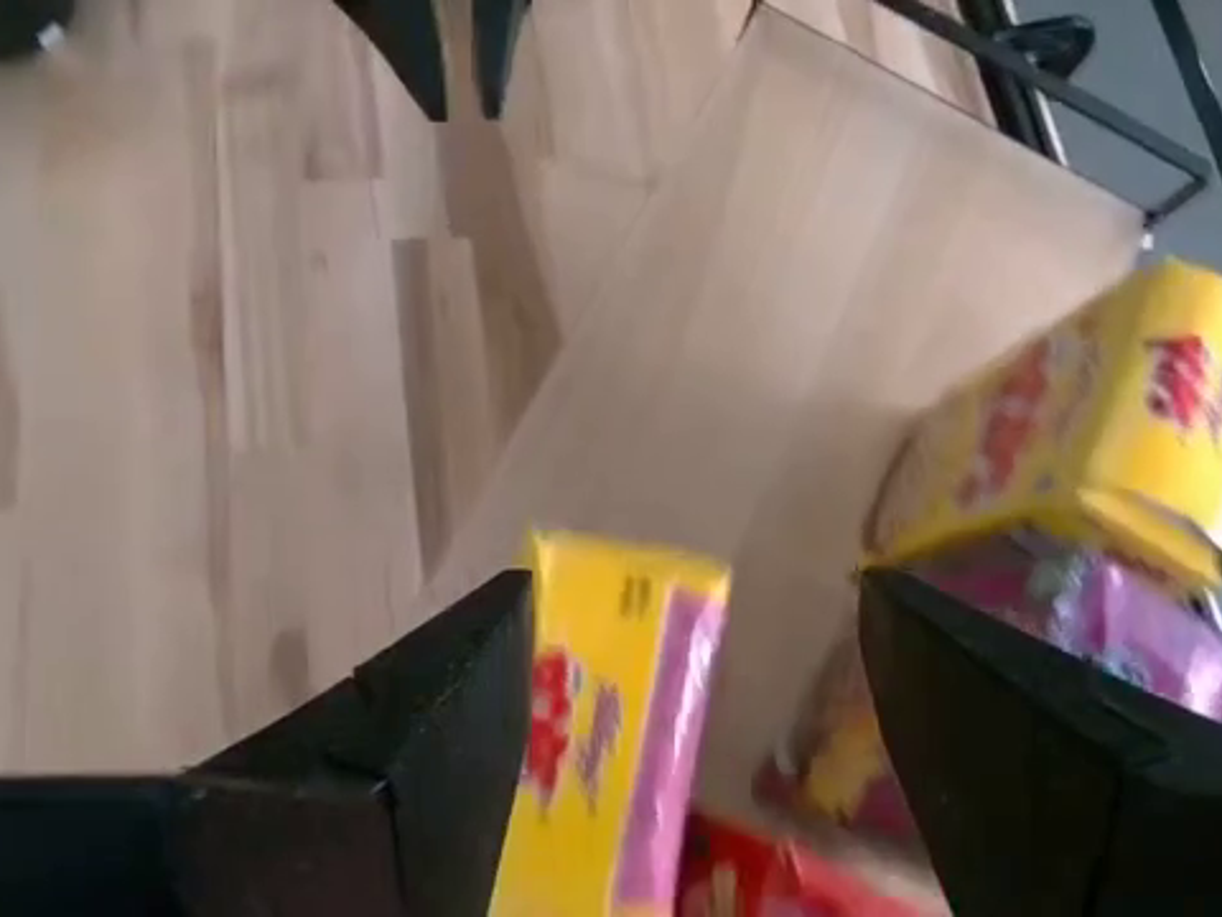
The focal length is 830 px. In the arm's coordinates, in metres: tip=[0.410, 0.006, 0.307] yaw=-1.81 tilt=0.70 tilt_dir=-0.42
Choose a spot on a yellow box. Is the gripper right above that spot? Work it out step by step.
Yellow box: at (614, 739)
Where the gripper would land: (647, 641)
Error right in the picture ≈ -0.006 m
Error up in the picture ≈ -0.018 m
Picture right, in the arm's axes = (cos(yaw), sin(yaw)) = (cos(-1.81), sin(-1.81)) = (-0.237, -0.972)
Picture up, in the arm's axes = (-sin(yaw), cos(yaw)) = (0.972, -0.237)
Move = error right · picture right + error up · picture up = -0.006 · (-0.237, -0.972) + (-0.018) · (0.972, -0.237) = (-0.016, 0.010) m
Target = tip + move = (0.410, 0.006) + (-0.016, 0.010) = (0.394, 0.016) m
Length of the move = √((-0.016)² + 0.010²) = 0.019 m
Lined up (within 0.02 m)? 0.019 < 0.02, so yes
